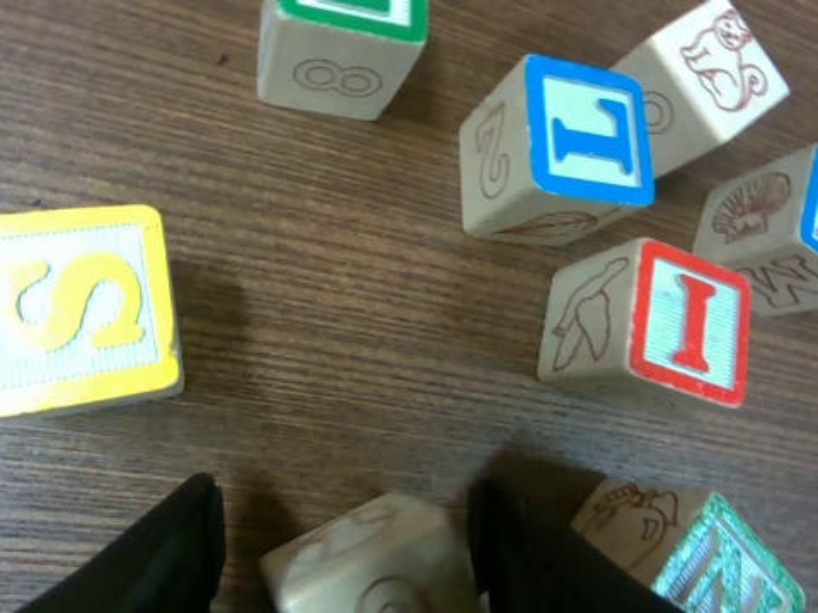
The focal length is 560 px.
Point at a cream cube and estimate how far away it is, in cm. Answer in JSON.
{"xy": [704, 70], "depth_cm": 12.7}
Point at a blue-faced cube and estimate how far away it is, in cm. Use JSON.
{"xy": [800, 220], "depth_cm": 12.7}
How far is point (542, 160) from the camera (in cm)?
11.0
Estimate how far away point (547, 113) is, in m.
0.113
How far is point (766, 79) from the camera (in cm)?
13.3
